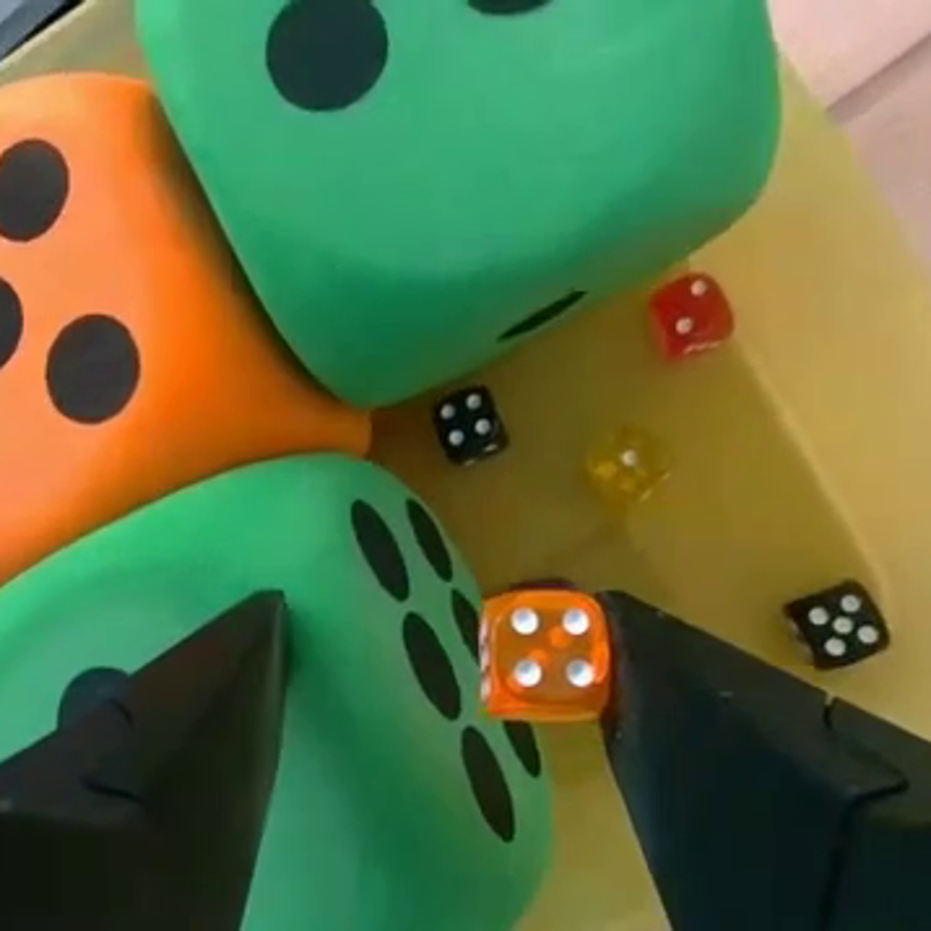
Which would a lidar pulse from the camera bounce back from sooner: the small red die @ (687,302) or the small orange die @ (544,633)? -> The small orange die
Which side of the small red die @ (687,302), right or left in the camera view, faces away from the small orange die @ (544,633)? -> Right
Suppose scene points in front of the lens get negative z values. Which object's z is the maximum of the two, the small black die @ (838,622) or the small orange die @ (544,633)? -> The small orange die
Someone sees this photo reflected in a mirror. Which half, right or left, should they look at to find the part of the translucent yellow tray @ (862,472)? -> Left
Is the small orange die @ (544,633)'s center x pixel coordinate less than the small black die @ (838,622)'s? -> Yes
Going to the small red die @ (687,302) after the small black die @ (838,622), would the gripper head right or left? -> Left
